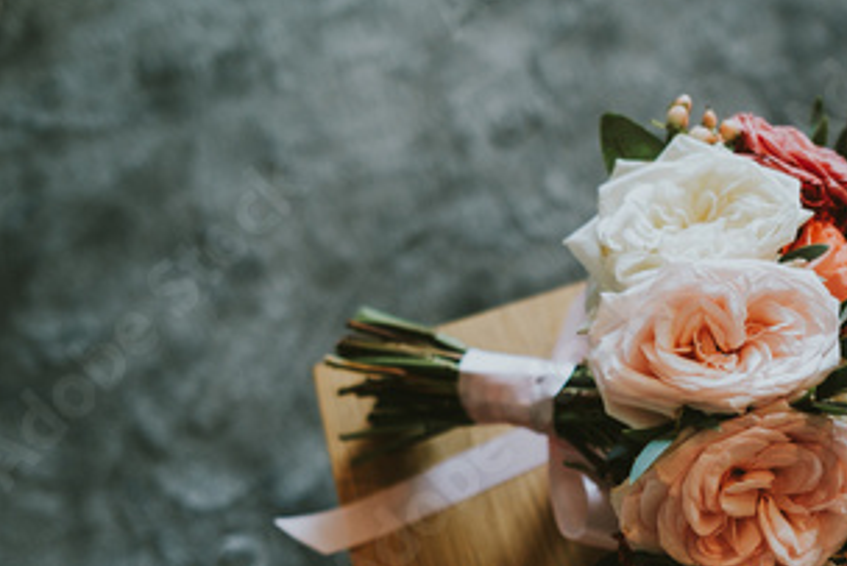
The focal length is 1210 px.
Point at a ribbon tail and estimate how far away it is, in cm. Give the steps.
Location: (419, 494)
Endpoints: (299, 542), (547, 441)
Size in the image = sqrt((547 - 299)^2 + (542 - 441)^2) = 268 px
True size ≈ 12.4 cm
Distance = focal length * true size / size in the image = 1210 * 12.4 / 268 = 56.0 cm
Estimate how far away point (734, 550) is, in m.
0.406
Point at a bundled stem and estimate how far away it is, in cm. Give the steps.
Location: (436, 388)
Endpoints: (327, 358), (619, 433)
Size in the image = sqrt((619 - 327)^2 + (433 - 358)^2) = 301 px
True size ≈ 13.8 cm
Distance = focal length * true size / size in the image = 1210 * 13.8 / 301 = 55.5 cm
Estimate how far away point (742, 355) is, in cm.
39.5
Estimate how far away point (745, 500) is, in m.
0.404
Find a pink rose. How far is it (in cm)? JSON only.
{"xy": [750, 500], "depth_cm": 40.5}
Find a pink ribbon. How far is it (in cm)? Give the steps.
Location: (486, 458)
Endpoints: (305, 545), (586, 349)
Size in the image = sqrt((586 - 305)^2 + (545 - 349)^2) = 343 px
True size ≈ 15.8 cm
Distance = focal length * true size / size in the image = 1210 * 15.8 / 343 = 55.7 cm
